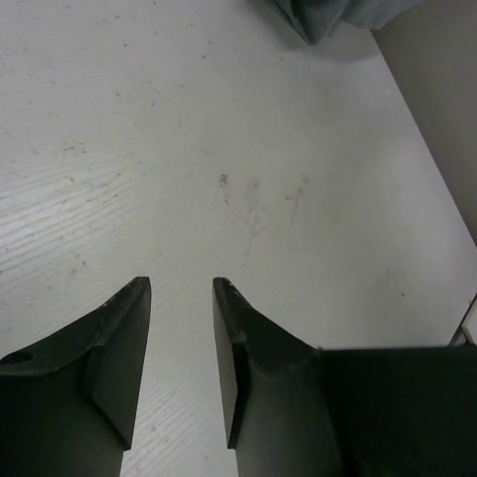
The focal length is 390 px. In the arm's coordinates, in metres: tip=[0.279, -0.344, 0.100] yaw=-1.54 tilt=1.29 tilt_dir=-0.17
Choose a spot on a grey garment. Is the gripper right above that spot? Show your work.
Grey garment: at (314, 19)
Spot straight below the gripper: (97, 317)
Offset right in the picture ≈ 0.194 m
Offset up in the picture ≈ 0.319 m
Picture right, in the arm's axes = (cos(yaw), sin(yaw)) = (cos(-1.54), sin(-1.54)) = (0.031, -1.000)
Picture up, in the arm's axes = (-sin(yaw), cos(yaw)) = (1.000, 0.031)
Move = offset right · picture right + offset up · picture up = 0.194 · (0.031, -1.000) + 0.319 · (1.000, 0.031) = (0.325, -0.184) m
Goal = tip + move = (0.279, -0.344) + (0.325, -0.184) = (0.604, -0.528) m
Distance to move = √(0.325² + (-0.184)²) = 0.373 m
Lined up (within 0.02 m)? 0.373 ≥ 0.02, so no
